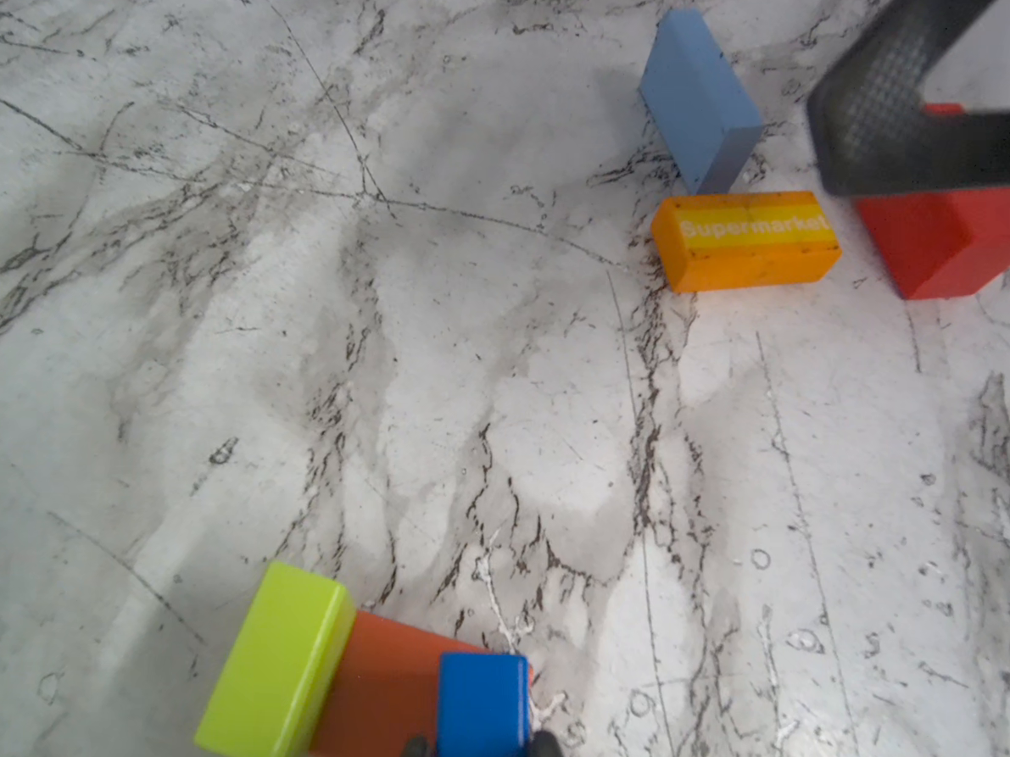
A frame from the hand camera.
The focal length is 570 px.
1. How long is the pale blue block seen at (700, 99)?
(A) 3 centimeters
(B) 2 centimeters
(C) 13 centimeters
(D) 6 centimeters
(D) 6 centimeters
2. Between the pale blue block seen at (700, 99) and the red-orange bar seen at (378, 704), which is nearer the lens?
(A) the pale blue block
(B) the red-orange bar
(B) the red-orange bar
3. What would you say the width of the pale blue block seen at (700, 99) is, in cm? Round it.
3 centimeters
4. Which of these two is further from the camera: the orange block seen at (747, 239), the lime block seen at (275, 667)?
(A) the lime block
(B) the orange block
(B) the orange block
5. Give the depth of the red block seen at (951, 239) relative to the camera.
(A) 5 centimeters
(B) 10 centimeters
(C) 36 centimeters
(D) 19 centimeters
(D) 19 centimeters
